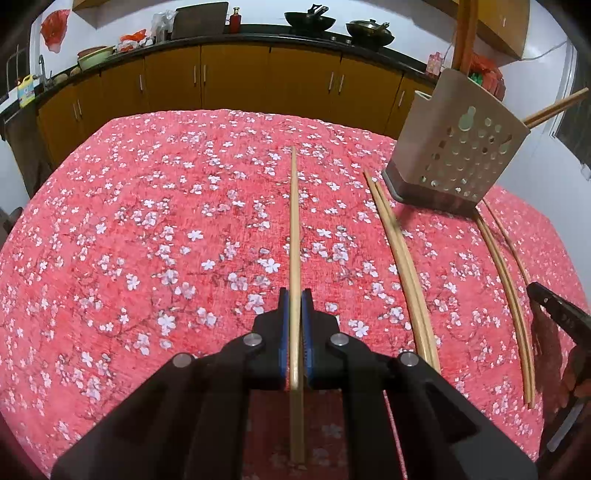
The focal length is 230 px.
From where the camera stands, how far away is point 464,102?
118 millimetres

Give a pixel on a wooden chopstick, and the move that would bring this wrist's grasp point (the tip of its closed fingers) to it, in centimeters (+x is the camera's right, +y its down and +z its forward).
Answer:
(294,221), offset (0.0, -4.9, 3.5)

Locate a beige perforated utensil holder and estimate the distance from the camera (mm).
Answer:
[456, 147], 156 mm

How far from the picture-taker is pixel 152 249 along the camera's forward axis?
0.136m

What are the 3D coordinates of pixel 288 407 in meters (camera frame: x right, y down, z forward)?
(-0.003, 0.084, 0.092)

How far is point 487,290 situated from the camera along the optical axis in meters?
0.157

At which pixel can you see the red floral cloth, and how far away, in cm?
[147, 240], 13.9 cm

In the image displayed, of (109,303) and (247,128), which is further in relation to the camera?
(247,128)

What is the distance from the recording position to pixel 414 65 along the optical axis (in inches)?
48.64

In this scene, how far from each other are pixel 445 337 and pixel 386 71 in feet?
4.501

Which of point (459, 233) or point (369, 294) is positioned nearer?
point (369, 294)

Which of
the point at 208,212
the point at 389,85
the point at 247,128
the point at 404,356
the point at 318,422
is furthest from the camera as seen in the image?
the point at 389,85

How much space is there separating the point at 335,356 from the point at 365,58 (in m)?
1.372

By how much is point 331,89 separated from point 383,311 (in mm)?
1295

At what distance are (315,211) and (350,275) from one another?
63 millimetres

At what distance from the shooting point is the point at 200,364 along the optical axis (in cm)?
6.7

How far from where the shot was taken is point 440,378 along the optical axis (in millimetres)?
54

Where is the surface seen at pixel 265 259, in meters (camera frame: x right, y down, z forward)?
(-0.019, 0.012, 0.146)

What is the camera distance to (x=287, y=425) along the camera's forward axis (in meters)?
0.086

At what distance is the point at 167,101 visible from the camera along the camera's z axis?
1.030m
